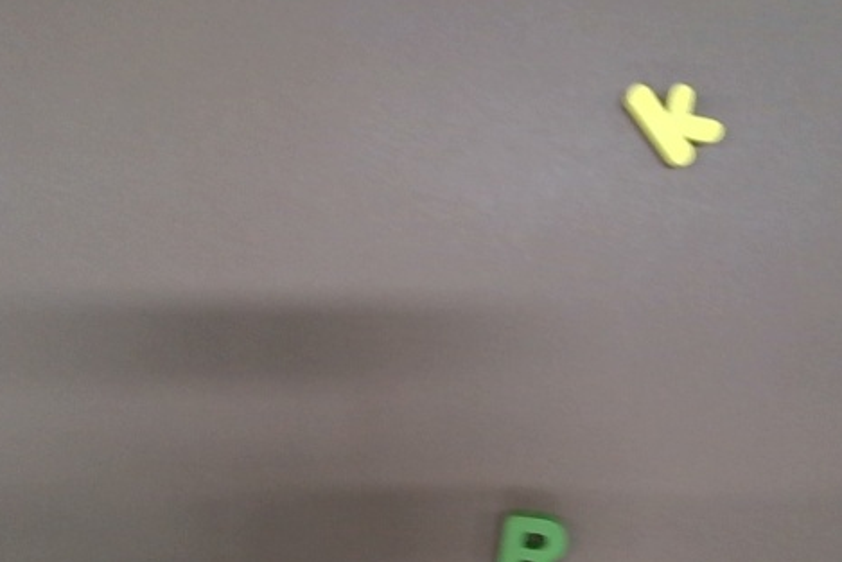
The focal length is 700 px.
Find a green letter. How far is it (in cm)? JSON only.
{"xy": [534, 541], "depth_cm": 28.0}
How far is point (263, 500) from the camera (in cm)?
27.4
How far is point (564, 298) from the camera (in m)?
0.27
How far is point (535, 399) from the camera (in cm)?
27.2
